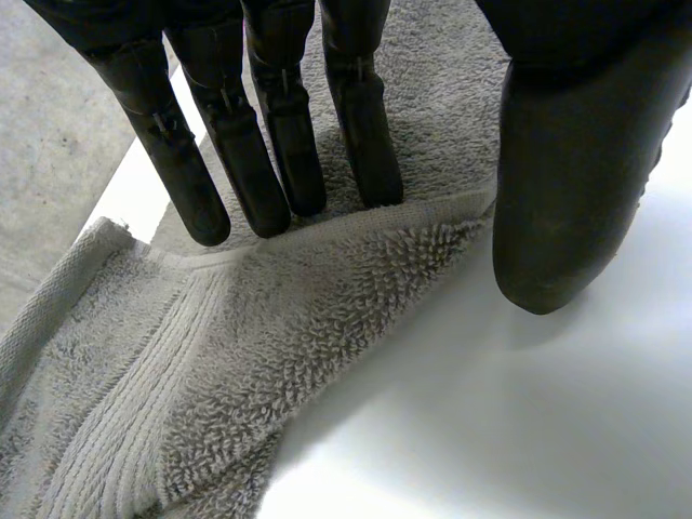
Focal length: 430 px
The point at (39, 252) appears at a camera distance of 56 centimeters.
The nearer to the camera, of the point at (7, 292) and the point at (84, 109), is the point at (7, 292).
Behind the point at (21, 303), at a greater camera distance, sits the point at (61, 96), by 10 centimeters.
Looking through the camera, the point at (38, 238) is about 56 centimeters away.
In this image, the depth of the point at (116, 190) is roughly 61 centimeters.
